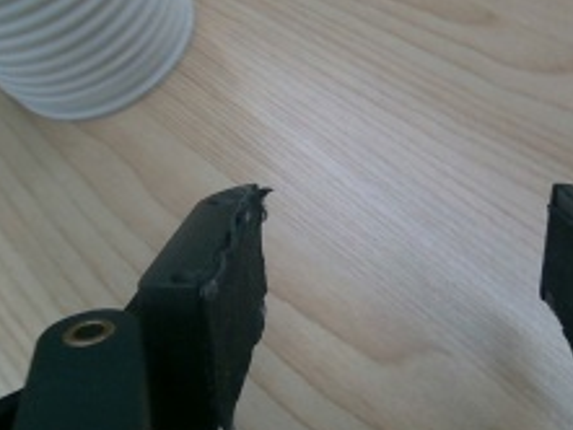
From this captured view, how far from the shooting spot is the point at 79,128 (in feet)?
0.664

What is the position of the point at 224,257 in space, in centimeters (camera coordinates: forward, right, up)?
(7.9, -0.8, -0.6)

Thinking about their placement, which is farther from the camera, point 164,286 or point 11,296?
point 11,296

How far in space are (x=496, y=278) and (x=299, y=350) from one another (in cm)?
5.6

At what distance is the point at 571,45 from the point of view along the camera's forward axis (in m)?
0.164

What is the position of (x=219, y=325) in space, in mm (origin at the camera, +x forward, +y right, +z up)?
(75, -8, -14)

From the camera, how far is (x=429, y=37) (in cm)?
17.9

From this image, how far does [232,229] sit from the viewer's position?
0.086m

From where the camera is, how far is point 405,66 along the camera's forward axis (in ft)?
0.581

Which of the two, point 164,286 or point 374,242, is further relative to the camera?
point 374,242

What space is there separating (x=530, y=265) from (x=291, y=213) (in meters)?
0.069

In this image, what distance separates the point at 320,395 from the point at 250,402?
0.061ft

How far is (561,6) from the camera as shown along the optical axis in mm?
170

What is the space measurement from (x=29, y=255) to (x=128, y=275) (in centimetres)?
3.6

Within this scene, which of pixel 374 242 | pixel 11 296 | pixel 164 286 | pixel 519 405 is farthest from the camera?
pixel 11 296

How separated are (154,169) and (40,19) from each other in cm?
5.3

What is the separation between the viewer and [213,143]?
185 mm

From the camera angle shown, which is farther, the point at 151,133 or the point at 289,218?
the point at 151,133

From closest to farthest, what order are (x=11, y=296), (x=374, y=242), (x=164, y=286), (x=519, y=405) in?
(x=164, y=286), (x=519, y=405), (x=374, y=242), (x=11, y=296)

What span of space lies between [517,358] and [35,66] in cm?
16.0

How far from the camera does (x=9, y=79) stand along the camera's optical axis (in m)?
0.188

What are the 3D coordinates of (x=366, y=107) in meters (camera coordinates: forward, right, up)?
(0.175, 0.026, 0.034)

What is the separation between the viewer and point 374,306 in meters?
0.150
